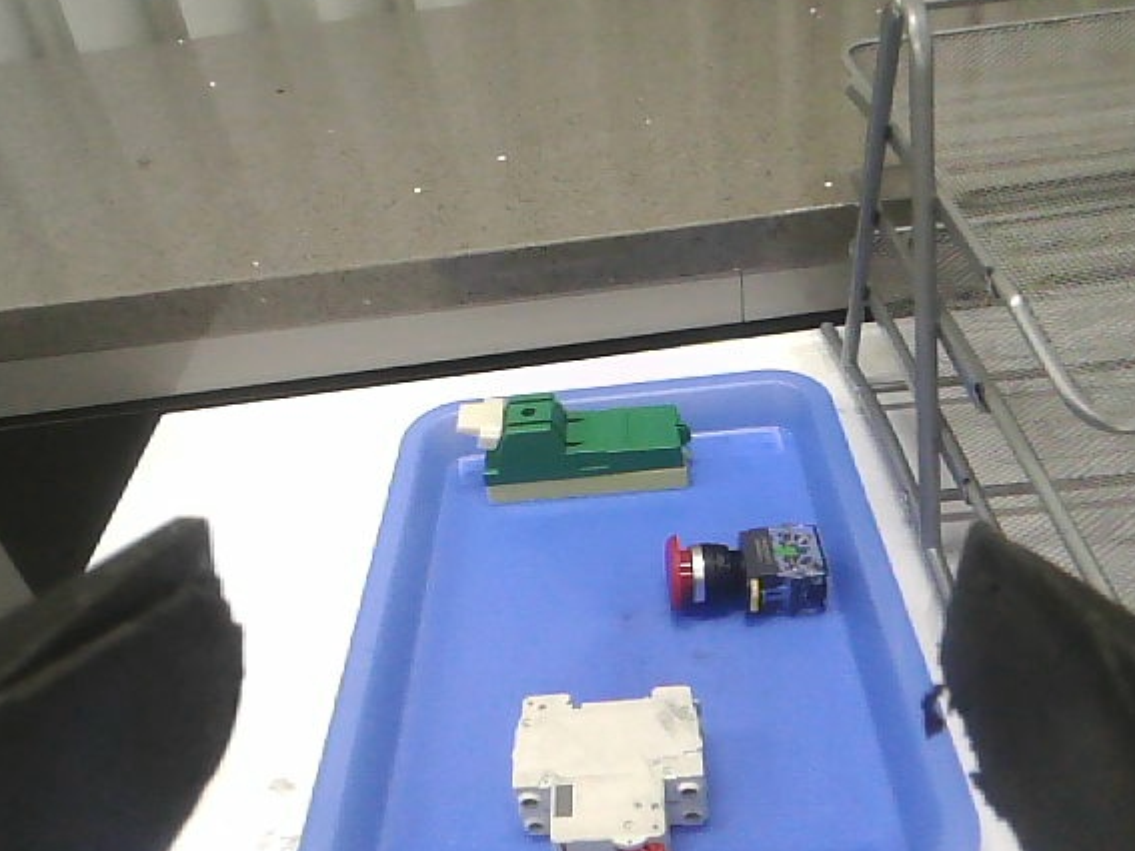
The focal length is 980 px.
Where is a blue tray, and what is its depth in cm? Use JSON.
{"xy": [495, 603], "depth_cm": 51.0}
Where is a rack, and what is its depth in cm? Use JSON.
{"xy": [1051, 293], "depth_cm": 41.3}
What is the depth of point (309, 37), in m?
1.09
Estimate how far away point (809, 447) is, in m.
0.56
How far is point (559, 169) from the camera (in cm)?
73.0
